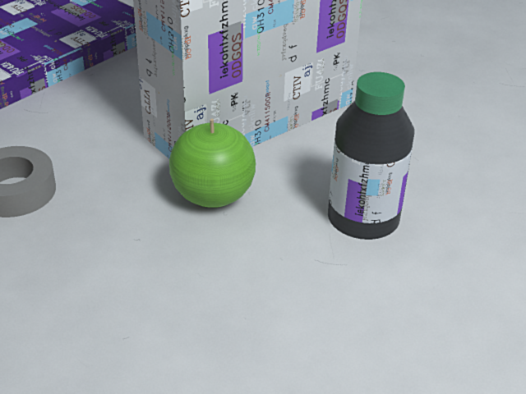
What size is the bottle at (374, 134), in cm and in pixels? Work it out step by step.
Real size ≈ 11.5 cm
Edges: (359, 238), (383, 72)
Apparent size = √((383 − 359)² + (238 − 72)²) = 168 px
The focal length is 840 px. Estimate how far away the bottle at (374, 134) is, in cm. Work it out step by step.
Distance = focal length × real size / apparent size = 840 × 11.5 / 168 = 57.5 cm
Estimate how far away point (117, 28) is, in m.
0.754
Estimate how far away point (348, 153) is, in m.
0.539
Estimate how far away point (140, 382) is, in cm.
47.6
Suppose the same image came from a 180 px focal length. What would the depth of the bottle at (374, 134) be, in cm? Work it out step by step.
Distance = focal length × real size / apparent size = 180 × 11.5 / 168 = 12.3 cm
